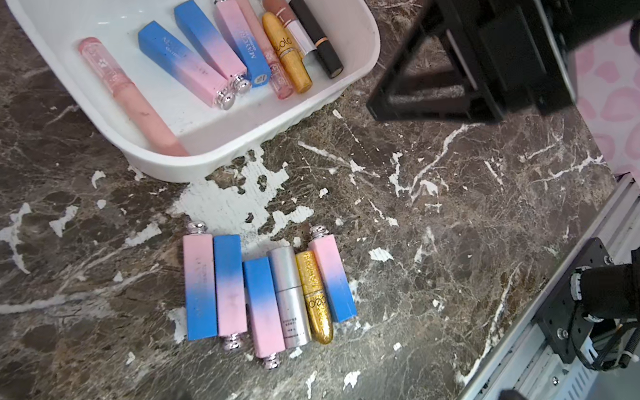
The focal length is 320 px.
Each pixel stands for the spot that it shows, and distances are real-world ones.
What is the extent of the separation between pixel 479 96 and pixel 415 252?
0.207 m

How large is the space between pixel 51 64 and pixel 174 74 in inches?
3.68

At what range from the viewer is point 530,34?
11.6 cm

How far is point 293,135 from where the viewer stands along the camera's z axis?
0.319 m

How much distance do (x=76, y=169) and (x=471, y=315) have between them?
0.381m

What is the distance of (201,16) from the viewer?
0.964ft

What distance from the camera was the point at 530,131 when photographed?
0.473 meters

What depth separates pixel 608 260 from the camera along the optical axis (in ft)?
1.445

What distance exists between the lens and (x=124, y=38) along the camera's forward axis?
0.930 feet

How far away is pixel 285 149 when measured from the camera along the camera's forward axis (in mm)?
312

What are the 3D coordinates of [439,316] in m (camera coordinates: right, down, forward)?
(0.126, 0.116, 0.322)

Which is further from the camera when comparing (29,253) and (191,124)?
(191,124)

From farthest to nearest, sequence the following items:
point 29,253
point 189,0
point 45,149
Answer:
point 189,0 → point 45,149 → point 29,253

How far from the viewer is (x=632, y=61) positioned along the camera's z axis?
521mm

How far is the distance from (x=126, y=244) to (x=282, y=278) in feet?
0.373

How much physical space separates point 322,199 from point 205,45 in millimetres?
157

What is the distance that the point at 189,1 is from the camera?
294mm

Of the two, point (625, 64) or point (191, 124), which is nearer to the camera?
point (191, 124)

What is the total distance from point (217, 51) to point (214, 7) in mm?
50

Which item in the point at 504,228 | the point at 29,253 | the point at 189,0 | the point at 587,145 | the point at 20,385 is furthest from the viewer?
the point at 587,145

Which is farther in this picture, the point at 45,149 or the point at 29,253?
the point at 45,149

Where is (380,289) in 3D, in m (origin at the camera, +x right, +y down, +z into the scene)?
(0.060, 0.083, 0.305)

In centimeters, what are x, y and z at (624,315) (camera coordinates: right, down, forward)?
(36.8, 13.0, 35.1)
